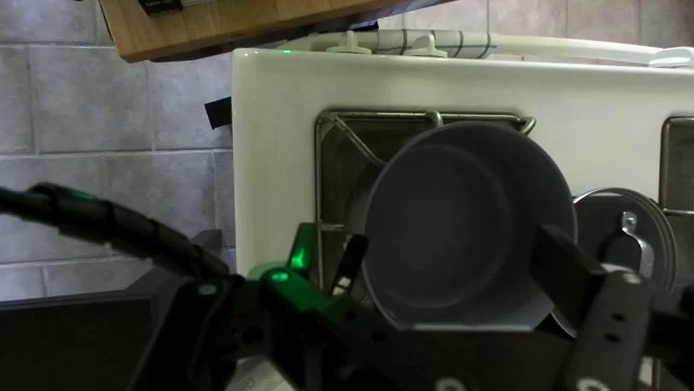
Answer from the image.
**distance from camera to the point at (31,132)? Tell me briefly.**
Roughly 1.096 m from the viewpoint.

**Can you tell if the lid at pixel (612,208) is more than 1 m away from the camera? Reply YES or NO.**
NO.

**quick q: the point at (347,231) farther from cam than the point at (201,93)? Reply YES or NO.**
NO.

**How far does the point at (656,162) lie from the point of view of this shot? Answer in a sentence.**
It's about 0.445 m away.

